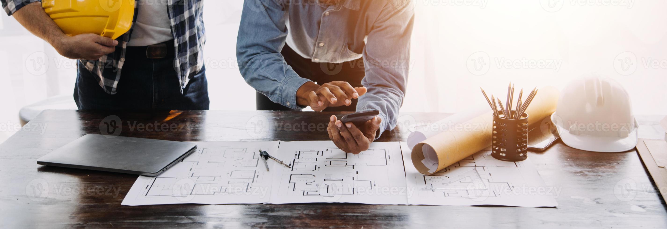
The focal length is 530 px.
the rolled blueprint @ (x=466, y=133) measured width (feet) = 0.3
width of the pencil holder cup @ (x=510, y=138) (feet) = 0.3
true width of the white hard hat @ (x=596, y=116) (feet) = 0.7
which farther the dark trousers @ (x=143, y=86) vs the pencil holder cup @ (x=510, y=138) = dark trousers
